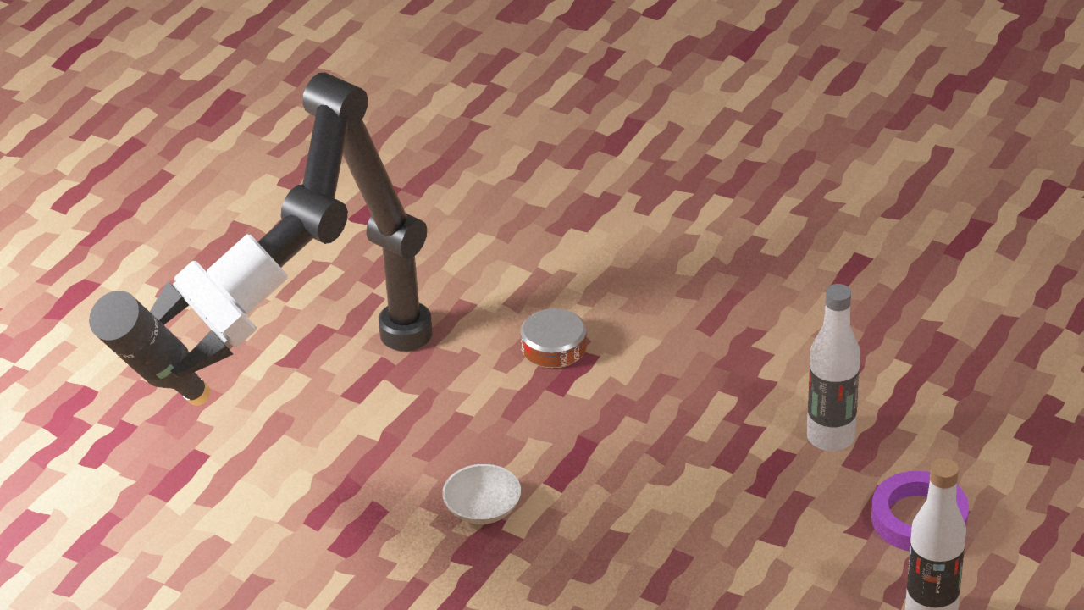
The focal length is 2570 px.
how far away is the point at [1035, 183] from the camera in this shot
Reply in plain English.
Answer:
It's about 3.55 meters away.
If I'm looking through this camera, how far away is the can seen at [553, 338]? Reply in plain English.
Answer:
It's about 3.29 meters away.
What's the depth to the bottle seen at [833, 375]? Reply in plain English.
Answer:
Approximately 3.08 meters.
